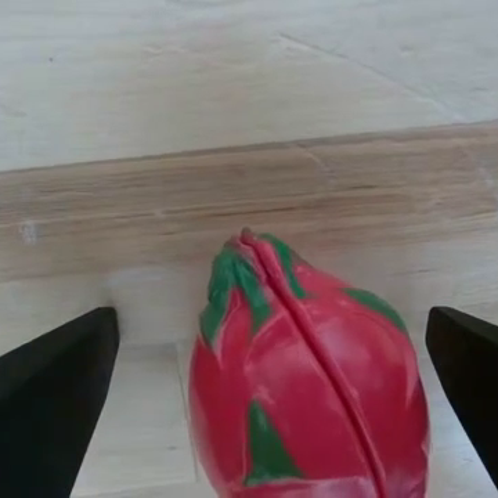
Q1. How far off is the red oval toy fruit located at (309, 407) from the hand's fingertips?
a: 1.1 cm
b: 2.0 cm
c: 3.8 cm
A1. c

